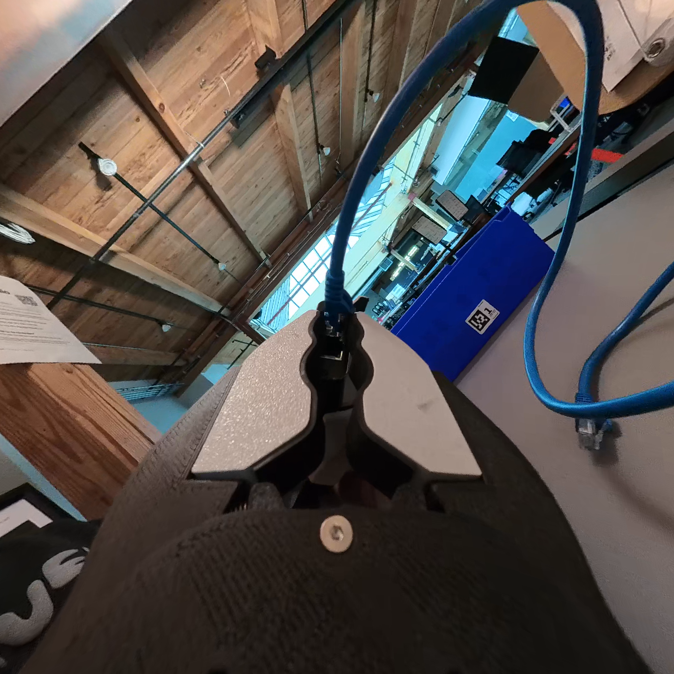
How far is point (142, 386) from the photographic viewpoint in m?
4.762

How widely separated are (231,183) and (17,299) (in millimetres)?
3369

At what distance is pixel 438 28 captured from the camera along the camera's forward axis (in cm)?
486.1

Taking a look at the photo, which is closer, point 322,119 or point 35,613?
point 35,613

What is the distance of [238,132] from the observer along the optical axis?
322.2 cm

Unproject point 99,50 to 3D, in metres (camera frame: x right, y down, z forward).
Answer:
(-1.590, -1.919, 1.894)

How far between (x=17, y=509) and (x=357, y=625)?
34.34 inches

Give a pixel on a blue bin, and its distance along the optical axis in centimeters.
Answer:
(474, 291), 38.9 centimeters

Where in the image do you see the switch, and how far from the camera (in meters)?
(334, 359), 0.125 meters

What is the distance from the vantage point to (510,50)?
1371 millimetres

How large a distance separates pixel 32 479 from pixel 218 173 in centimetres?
346.0

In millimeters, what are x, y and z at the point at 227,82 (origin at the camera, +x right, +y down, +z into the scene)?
(-1058, -2465, 2737)

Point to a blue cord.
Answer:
(341, 233)

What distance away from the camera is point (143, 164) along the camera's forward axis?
2.629 meters

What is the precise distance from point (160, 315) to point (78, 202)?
2101mm

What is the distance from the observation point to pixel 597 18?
0.289ft

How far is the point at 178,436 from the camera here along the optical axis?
0.071m

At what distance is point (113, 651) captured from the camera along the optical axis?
0.125ft

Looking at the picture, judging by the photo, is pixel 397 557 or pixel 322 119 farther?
pixel 322 119
